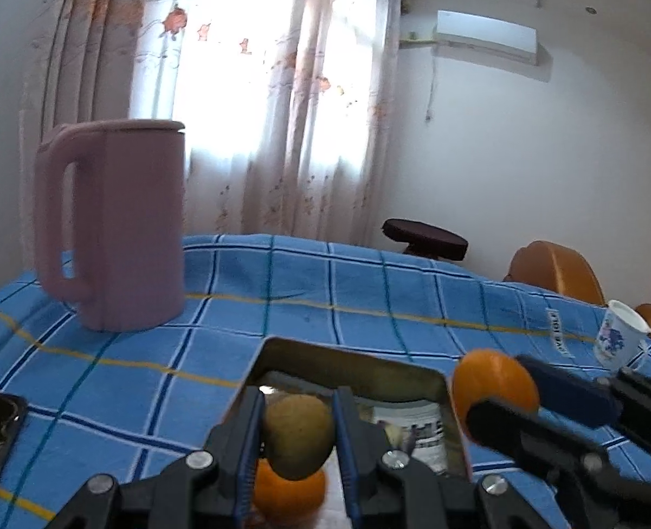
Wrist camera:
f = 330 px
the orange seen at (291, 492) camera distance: 0.136 m
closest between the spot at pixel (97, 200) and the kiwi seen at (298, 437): the kiwi seen at (298, 437)
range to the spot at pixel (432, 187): 2.508 m
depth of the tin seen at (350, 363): 0.253 m
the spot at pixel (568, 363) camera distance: 0.387 m
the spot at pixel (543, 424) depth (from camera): 0.078 m
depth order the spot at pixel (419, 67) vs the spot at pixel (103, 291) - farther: the spot at pixel (419, 67)
